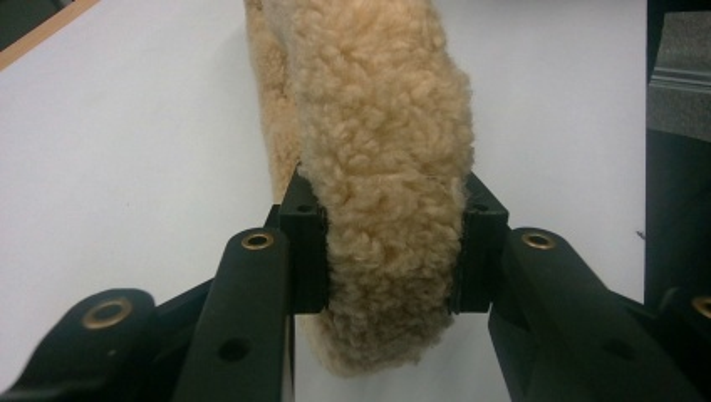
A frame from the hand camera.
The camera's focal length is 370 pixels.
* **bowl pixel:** no bowl visible
* **depth of the fleece roll seen at x=378, y=151:** 8.2 cm
